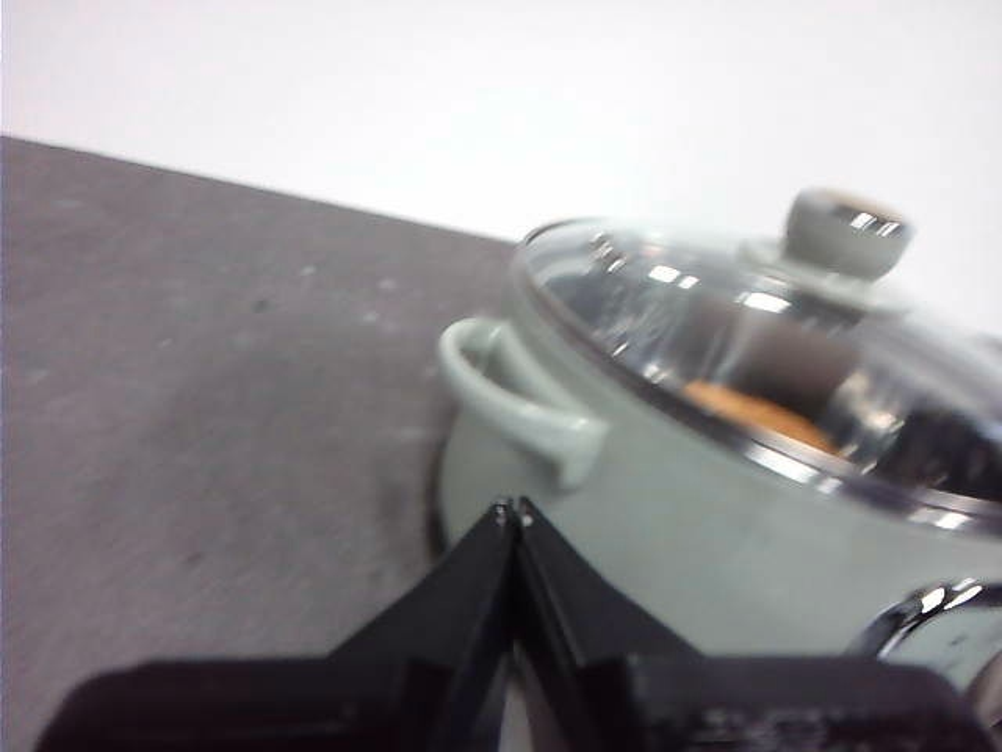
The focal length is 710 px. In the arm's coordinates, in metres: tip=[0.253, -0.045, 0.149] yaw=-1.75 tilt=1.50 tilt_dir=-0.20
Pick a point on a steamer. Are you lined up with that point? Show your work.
Steamer: at (674, 517)
Spot straight below the gripper: below the image
Gap right in the image ~ 0.064 m
Gap up in the image ~ 0.078 m
Image right, in the arm's axes = (cos(yaw), sin(yaw)) = (cos(-1.75), sin(-1.75)) = (-0.178, -0.984)
Image up, in the arm's axes = (-sin(yaw), cos(yaw)) = (0.984, -0.178)
Move = gap right * image right + gap up * image up = 0.064 * (-0.178, -0.984) + 0.078 * (0.984, -0.178) = (0.065, -0.077) m
Target = tip + move = (0.253, -0.045) + (0.065, -0.077) = (0.318, -0.122) m
Distance to move = sqrt(0.065**2 + (-0.077)**2) = 0.101 m
Lined up (within 0.02 m)? 0.101 >= 0.02, so no
